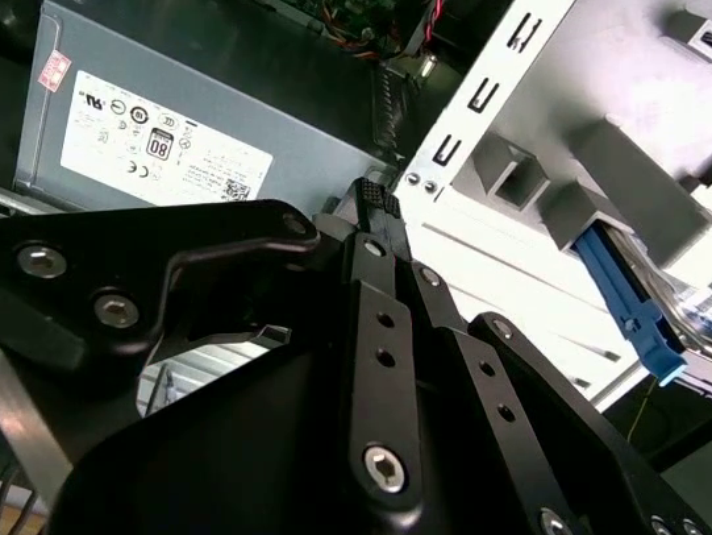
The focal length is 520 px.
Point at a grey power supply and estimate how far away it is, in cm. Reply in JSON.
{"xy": [177, 92], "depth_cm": 19.2}
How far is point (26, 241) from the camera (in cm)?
7.4
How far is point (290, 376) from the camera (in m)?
0.083
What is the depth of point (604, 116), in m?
0.343
